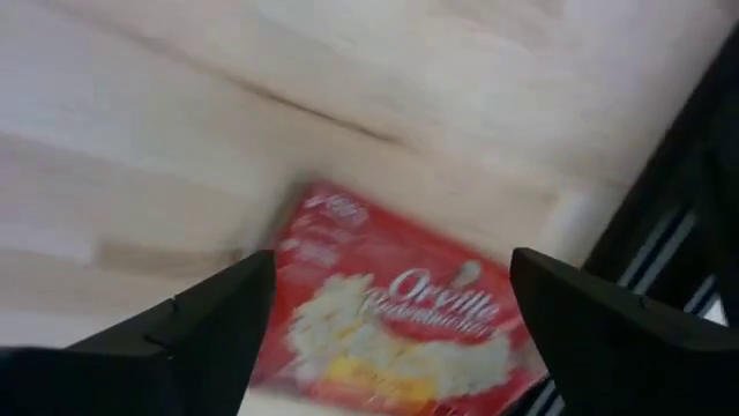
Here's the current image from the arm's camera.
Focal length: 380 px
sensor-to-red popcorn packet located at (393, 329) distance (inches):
7
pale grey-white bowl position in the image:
Pale grey-white bowl not visible.
